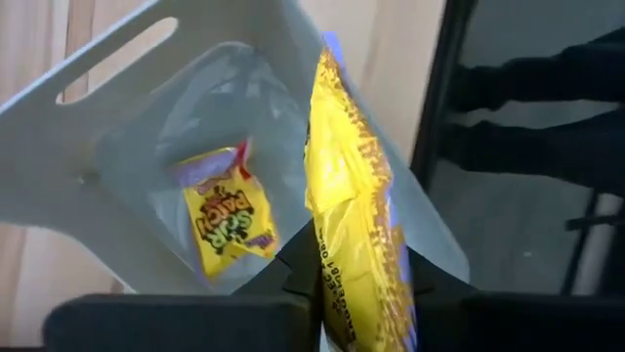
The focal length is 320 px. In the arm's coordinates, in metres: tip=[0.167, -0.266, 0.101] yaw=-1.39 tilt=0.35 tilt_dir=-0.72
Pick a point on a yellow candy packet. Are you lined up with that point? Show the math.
Yellow candy packet: at (356, 215)
Spot straight below the gripper: (286, 186)
Offset right in the picture ≈ -0.014 m, ignoring height (the point only appears right of the landing spot because of the viewpoint)
Offset up in the picture ≈ 0.018 m, ignoring height (the point only appears below the landing spot because of the viewpoint)
Picture right, in the arm's axes = (cos(yaw), sin(yaw)) = (cos(-1.39), sin(-1.39)) = (0.180, -0.984)
Picture up, in the arm's axes = (-sin(yaw), cos(yaw)) = (0.984, 0.180)
Move = offset right × picture right + offset up × picture up = -0.014 × (0.180, -0.984) + 0.018 × (0.984, 0.180) = (0.015, 0.017) m
Target = tip + move = (0.167, -0.266) + (0.015, 0.017) = (0.182, -0.249) m
Distance to move = √(0.015² + 0.017²) = 0.023 m
Lined up (within 0.02 m)? 0.023 ≥ 0.02, so no
